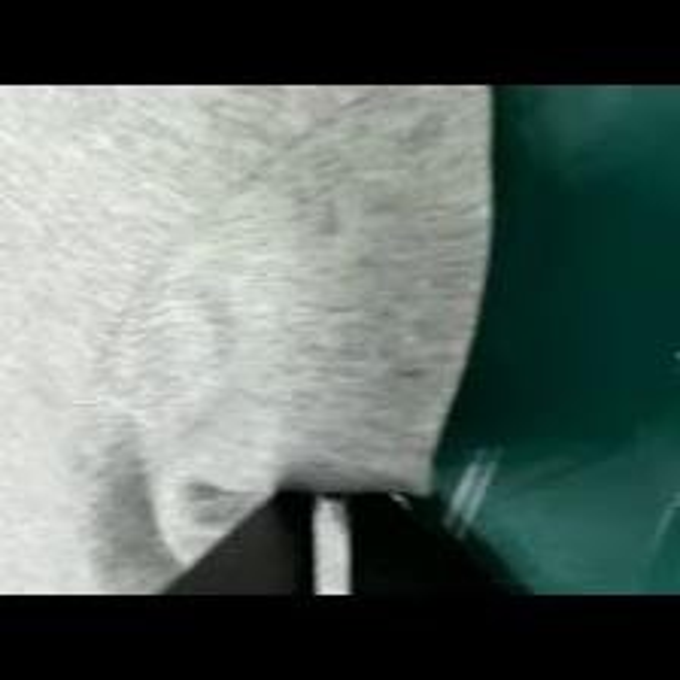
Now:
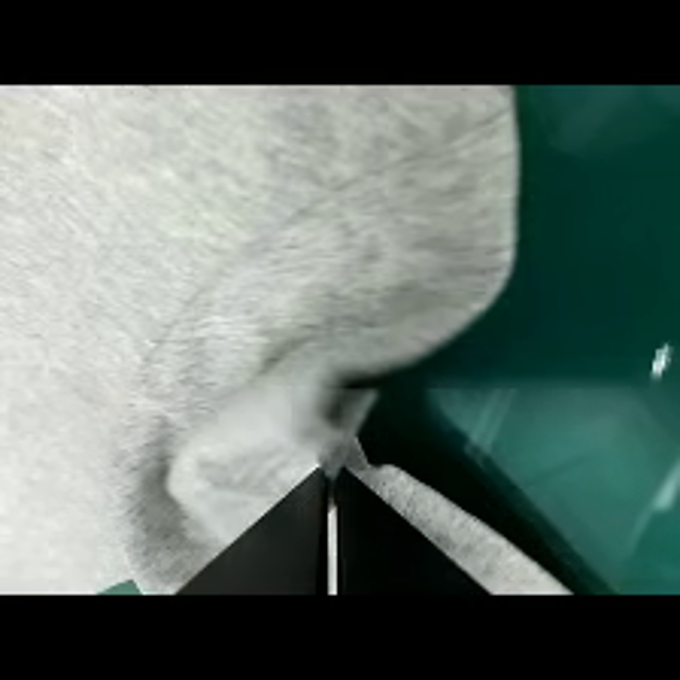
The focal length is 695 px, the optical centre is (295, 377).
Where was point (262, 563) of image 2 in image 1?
on the gripper
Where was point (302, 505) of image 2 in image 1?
on the gripper
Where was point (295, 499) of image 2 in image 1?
on the gripper
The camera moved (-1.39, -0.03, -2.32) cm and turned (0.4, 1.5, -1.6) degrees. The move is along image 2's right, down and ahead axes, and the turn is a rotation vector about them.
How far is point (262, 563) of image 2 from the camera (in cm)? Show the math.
In image 1: it moves with the camera, so can't triangulate
Estimated depth ≈ 11.5 cm
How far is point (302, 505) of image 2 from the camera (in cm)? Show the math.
In image 1: it moves with the camera, so can't triangulate
Estimated depth ≈ 14.2 cm
